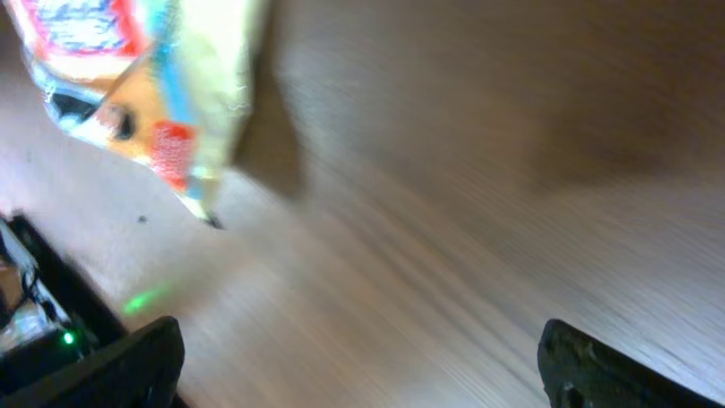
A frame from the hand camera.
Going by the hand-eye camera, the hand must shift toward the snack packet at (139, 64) up.
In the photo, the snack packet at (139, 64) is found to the left of the gripper.
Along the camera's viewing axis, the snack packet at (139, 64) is 159 mm out.
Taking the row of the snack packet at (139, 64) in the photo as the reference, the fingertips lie below it.
